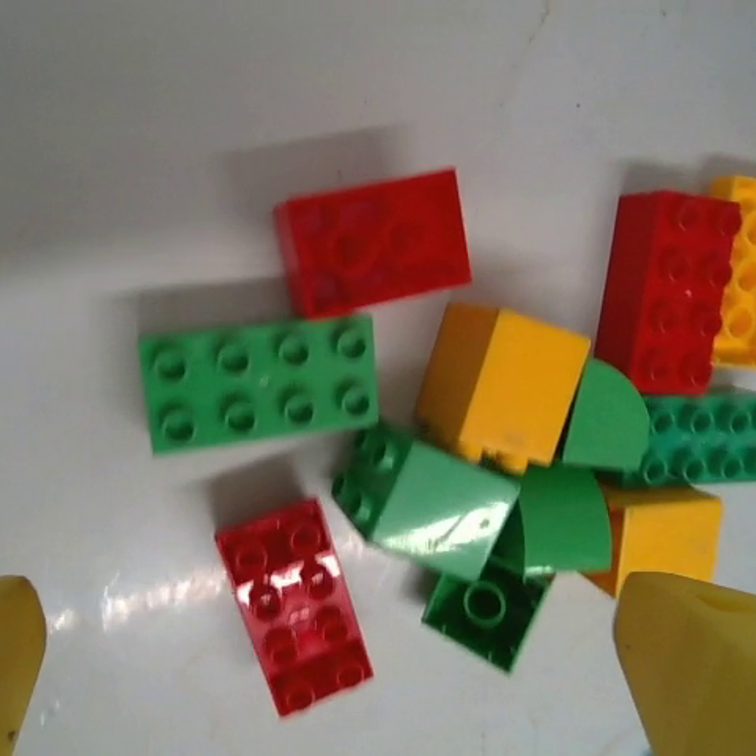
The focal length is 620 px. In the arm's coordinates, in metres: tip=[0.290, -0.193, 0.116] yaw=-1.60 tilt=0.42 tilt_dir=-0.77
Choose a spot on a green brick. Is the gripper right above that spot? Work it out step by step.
Green brick: at (273, 378)
Where the gripper would land: (233, 450)
Offset right in the image ≈ 0.008 m
Offset up in the image ≈ 0.024 m
Image right, in the arm's axes = (cos(yaw), sin(yaw)) = (cos(-1.60), sin(-1.60)) = (-0.029, -1.000)
Image up, in the arm's axes = (-sin(yaw), cos(yaw)) = (1.000, -0.029)
Move = offset right × image right + offset up × image up = 0.008 × (-0.029, -1.000) + 0.024 × (1.000, -0.029) = (0.024, -0.009) m
Goal = tip + move = (0.290, -0.193) + (0.024, -0.009) = (0.314, -0.202) m
Distance to move = √(0.024² + (-0.009)²) = 0.026 m
Lined up (within 0.02 m)? 0.026 ≥ 0.02, so no
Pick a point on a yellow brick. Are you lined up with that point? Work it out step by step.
Yellow brick: at (503, 370)
Where the gripper would land: (233, 450)
Offset right in the image ≈ 0.070 m
Offset up in the image ≈ 0.024 m
Image right, in the arm's axes = (cos(yaw), sin(yaw)) = (cos(-1.60), sin(-1.60)) = (-0.029, -1.000)
Image up, in the arm's axes = (-sin(yaw), cos(yaw)) = (1.000, -0.029)
Move = offset right × image right + offset up × image up = 0.070 × (-0.029, -1.000) + 0.024 × (1.000, -0.029) = (0.022, -0.071) m
Goal = tip + move = (0.290, -0.193) + (0.022, -0.071) = (0.312, -0.264) m
Distance to move = √(0.022² + (-0.071)²) = 0.074 m
Lined up (within 0.02 m)? 0.074 ≥ 0.02, so no
